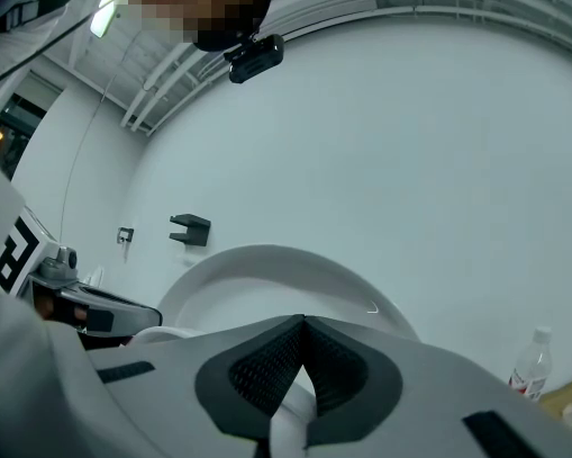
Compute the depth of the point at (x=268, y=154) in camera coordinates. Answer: ~23.5 inches.
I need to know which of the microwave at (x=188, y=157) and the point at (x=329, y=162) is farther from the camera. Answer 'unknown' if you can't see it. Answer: unknown
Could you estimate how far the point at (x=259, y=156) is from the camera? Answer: ~24.2 inches.
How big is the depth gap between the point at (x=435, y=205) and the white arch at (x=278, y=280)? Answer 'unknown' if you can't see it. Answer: ~4.3 inches.
